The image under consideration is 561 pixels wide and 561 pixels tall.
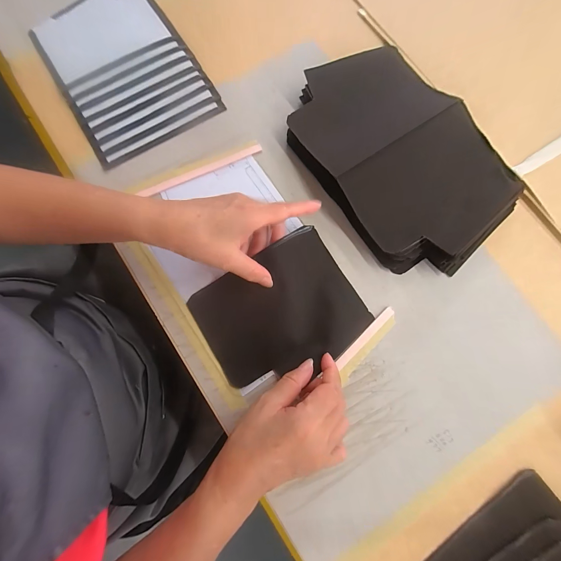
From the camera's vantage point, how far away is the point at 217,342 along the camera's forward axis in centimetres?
31.3

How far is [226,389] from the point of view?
0.305 metres

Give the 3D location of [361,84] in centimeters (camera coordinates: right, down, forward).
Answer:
(9.9, -24.2, 34.9)

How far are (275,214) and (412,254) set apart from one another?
16.5 centimetres

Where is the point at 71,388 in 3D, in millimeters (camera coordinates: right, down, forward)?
(-175, 91, 237)

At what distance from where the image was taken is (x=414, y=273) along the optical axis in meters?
0.334

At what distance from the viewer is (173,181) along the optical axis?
1.144 feet

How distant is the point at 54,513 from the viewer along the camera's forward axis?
18.8 cm

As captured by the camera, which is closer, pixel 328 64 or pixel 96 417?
pixel 96 417

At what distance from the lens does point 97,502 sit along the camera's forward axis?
0.225 m

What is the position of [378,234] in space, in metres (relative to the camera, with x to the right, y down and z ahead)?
(0.110, -0.051, 0.317)

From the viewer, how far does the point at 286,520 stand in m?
0.283

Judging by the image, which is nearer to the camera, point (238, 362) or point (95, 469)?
point (95, 469)

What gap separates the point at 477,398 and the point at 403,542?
0.166m

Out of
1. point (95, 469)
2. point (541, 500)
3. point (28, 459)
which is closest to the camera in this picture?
point (28, 459)

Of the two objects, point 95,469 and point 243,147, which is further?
point 243,147

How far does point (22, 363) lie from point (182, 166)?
0.844 feet

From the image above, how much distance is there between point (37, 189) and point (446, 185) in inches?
16.06

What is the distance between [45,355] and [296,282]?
237mm

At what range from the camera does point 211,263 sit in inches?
10.66

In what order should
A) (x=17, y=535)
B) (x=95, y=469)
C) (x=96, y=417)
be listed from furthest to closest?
1. (x=96, y=417)
2. (x=95, y=469)
3. (x=17, y=535)

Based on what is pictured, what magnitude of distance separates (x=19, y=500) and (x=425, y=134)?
1.504 ft

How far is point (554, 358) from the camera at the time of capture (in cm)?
31.4
